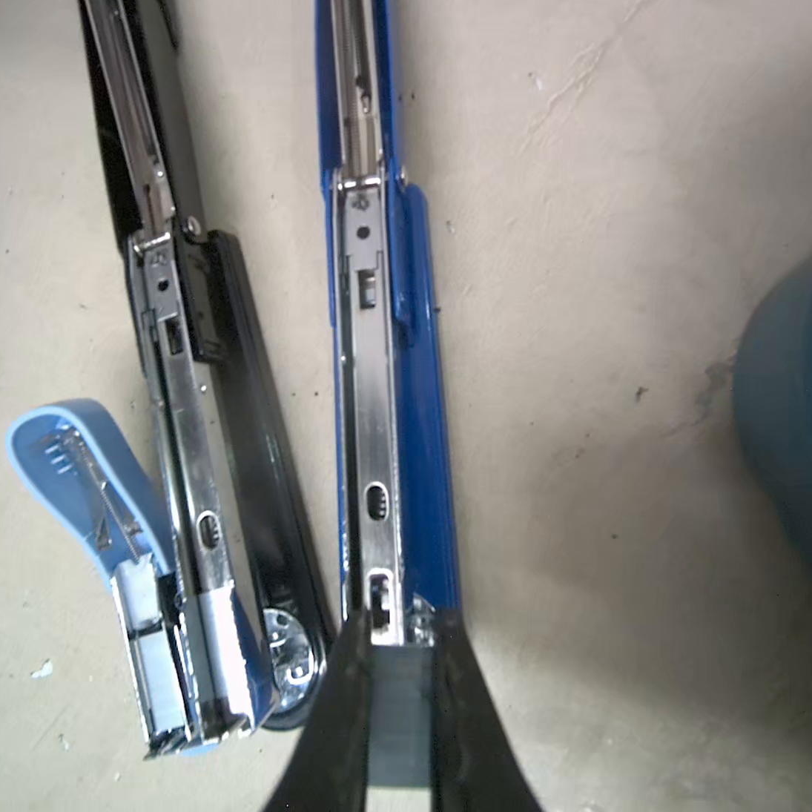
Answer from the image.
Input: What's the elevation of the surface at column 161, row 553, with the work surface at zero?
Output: 1.9cm.
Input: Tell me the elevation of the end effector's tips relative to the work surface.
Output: 6.3cm.
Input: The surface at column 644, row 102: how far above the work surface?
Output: 0.0cm.
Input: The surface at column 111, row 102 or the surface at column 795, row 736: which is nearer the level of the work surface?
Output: The surface at column 795, row 736.
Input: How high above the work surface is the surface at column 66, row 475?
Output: 2.6cm.
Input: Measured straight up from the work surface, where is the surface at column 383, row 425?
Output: 2.8cm.
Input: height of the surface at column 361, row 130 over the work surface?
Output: 2.4cm.
